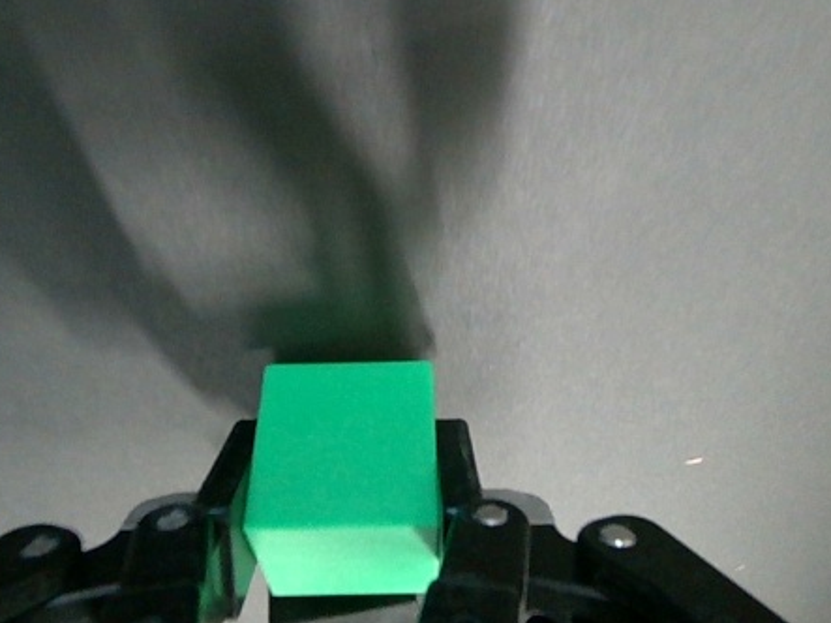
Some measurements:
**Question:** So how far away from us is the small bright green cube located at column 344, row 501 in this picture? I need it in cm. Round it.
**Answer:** Its depth is about 13 cm.

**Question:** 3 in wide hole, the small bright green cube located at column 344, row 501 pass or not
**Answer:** yes

